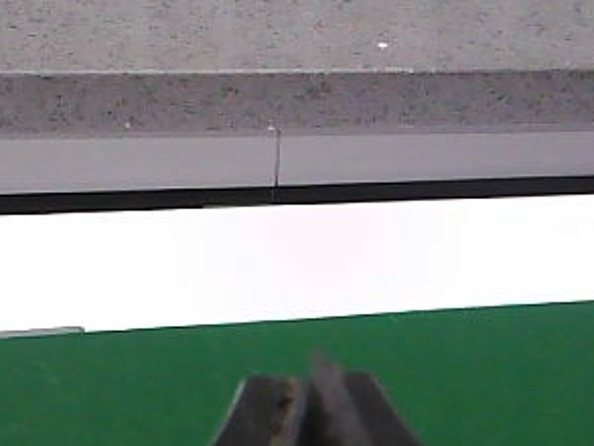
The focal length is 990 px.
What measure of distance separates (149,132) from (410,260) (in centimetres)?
17.1

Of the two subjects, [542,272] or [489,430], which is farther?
[542,272]

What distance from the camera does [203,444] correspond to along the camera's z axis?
376 millimetres

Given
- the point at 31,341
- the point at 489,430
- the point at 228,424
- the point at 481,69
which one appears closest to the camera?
the point at 228,424

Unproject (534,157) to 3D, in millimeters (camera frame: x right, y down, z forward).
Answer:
(152, -42, 635)

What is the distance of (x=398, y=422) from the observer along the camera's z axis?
0.346 feet

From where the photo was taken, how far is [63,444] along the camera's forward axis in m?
0.371

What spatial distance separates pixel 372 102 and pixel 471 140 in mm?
76

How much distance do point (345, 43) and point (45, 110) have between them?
18.0 cm

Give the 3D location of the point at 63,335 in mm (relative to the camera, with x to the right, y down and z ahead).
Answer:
(-98, 47, 418)

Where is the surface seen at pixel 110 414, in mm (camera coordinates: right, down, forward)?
(-72, 74, 384)

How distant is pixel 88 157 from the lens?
59.6cm

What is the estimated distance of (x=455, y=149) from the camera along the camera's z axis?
623mm

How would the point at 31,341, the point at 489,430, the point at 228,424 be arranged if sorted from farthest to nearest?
the point at 31,341
the point at 489,430
the point at 228,424

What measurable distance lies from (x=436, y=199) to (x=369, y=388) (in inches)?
20.81

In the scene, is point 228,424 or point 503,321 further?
point 503,321

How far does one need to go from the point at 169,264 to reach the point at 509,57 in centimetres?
23.5

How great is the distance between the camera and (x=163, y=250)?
1.908 feet

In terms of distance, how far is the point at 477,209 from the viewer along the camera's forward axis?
630mm

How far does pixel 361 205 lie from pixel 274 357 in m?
0.229

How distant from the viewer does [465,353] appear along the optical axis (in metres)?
0.419

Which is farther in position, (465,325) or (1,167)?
(1,167)

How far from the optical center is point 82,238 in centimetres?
58.7
